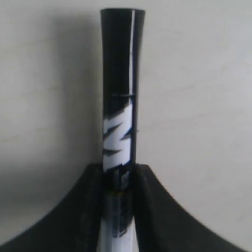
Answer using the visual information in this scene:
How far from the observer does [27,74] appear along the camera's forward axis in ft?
0.353

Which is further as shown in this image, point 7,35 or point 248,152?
point 248,152

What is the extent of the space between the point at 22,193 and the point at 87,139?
0.039 m

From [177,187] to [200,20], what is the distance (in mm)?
82

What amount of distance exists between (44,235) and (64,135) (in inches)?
2.26

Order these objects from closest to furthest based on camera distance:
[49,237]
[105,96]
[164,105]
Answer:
[49,237]
[105,96]
[164,105]

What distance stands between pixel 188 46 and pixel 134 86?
0.038 m

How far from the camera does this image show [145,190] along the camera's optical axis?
92 millimetres

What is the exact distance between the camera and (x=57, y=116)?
11.5cm

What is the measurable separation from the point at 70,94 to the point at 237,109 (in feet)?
0.270

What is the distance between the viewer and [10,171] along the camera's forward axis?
11.8 centimetres

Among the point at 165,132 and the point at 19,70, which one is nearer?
the point at 19,70

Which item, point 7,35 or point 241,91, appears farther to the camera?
point 241,91

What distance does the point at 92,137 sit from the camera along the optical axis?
0.395 feet

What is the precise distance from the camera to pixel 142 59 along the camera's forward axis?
0.377ft

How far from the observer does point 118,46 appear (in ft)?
0.303

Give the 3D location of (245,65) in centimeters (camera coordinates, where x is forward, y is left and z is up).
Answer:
(12.5, -5.7, 2.9)

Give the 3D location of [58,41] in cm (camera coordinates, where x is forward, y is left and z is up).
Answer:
(10.6, 2.8, 3.5)

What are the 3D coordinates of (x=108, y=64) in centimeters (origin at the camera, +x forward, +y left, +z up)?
(9.5, 0.7, 2.3)

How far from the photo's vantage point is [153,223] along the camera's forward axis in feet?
0.242

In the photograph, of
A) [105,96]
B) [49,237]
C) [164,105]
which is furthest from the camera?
[164,105]

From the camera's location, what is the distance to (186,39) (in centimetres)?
11.6
